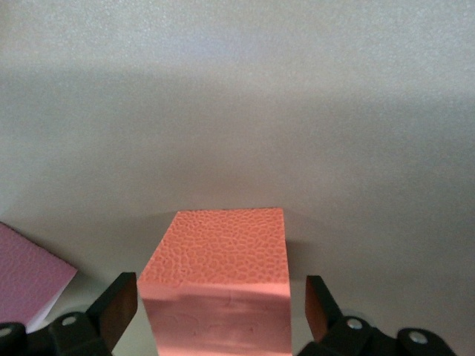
> What depth does the camera see the pink block at column 215, row 287 at?
It's about 4.2 inches away.
> Tell me whether the pink block at column 215, row 287 is above or below the gripper axis in the wrist view, and how far.
About 1.1 inches up.
